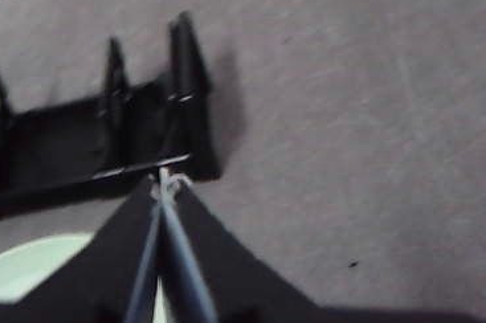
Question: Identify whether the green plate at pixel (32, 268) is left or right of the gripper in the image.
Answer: left

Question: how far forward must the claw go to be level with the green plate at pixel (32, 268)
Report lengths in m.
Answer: 0.217 metres

